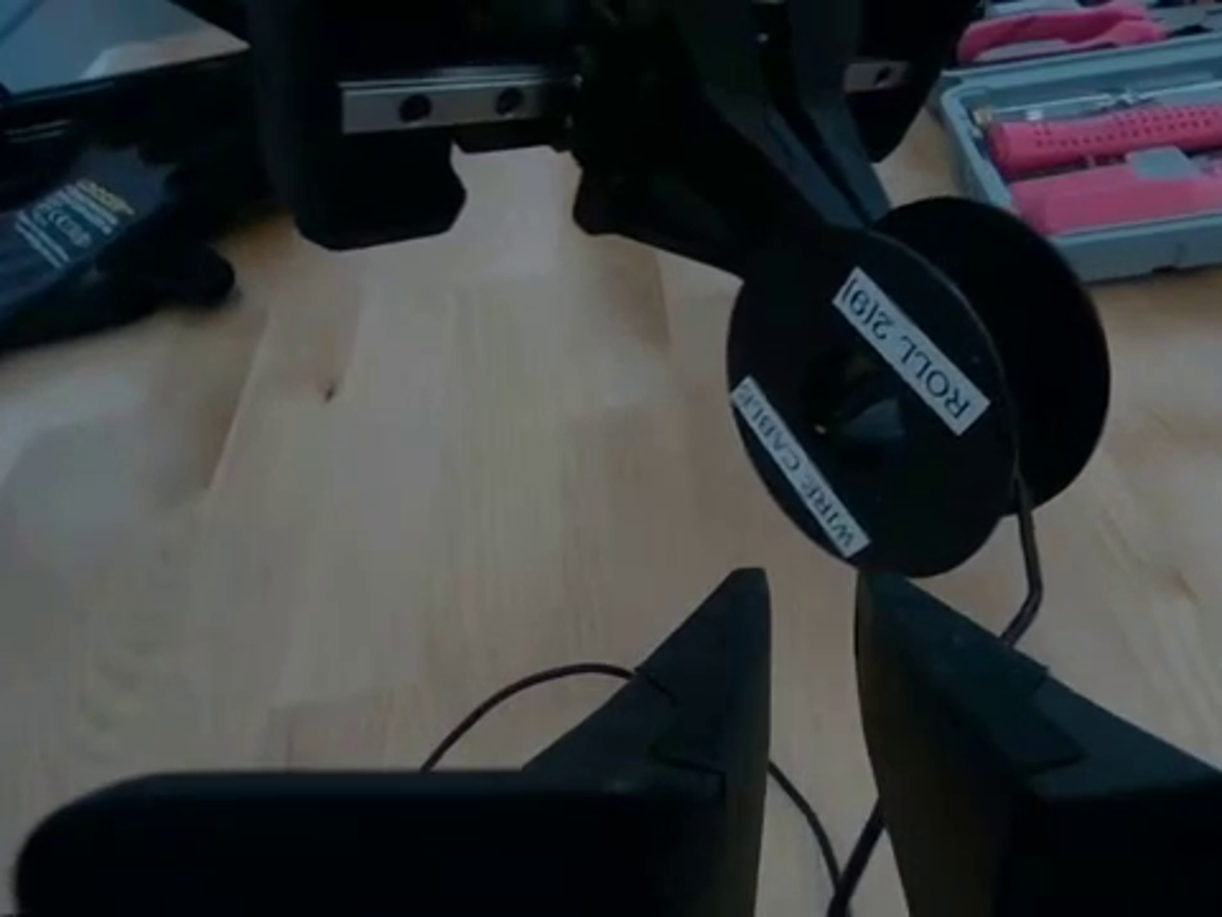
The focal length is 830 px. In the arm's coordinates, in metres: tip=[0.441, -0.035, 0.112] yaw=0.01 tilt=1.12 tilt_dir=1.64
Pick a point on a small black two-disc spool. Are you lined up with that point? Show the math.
Small black two-disc spool: at (915, 347)
Where the gripper would land if lowered straight down: (834, 869)
Error right in the image ≈ 0.019 m
Error up in the image ≈ 0.048 m
Image right, in the arm's axes = (cos(yaw), sin(yaw)) = (cos(0.01), sin(0.01)) = (1.000, 0.010)
Image up, in the arm's axes = (-sin(yaw), cos(yaw)) = (-0.010, 1.000)
Move = error right × image right + error up × image up = 0.019 × (1.000, 0.010) + 0.048 × (-0.010, 1.000) = (0.019, 0.048) m
Target = tip + move = (0.441, -0.035) + (0.019, 0.048) = (0.460, 0.013) m
Distance to move = √(0.019² + 0.048²) = 0.052 m
Lined up (within 0.02 m)? 0.052 ≥ 0.02, so no
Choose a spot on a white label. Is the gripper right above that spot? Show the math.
White label: at (831, 513)
Where the gripper would land if lowered straight down: (834, 869)
Error right in the image ≈ 0.004 m
Error up in the image ≈ 0.044 m
Image right, in the arm's axes = (cos(yaw), sin(yaw)) = (cos(0.01), sin(0.01)) = (1.000, 0.010)
Image up, in the arm's axes = (-sin(yaw), cos(yaw)) = (-0.010, 1.000)
Move = error right × image right + error up × image up = 0.004 × (1.000, 0.010) + 0.044 × (-0.010, 1.000) = (0.004, 0.044) m
Target = tip + move = (0.441, -0.035) + (0.004, 0.044) = (0.445, 0.009) m
Distance to move = √(0.004² + 0.044²) = 0.044 m
Lined up (within 0.02 m)? 0.044 ≥ 0.02, so no
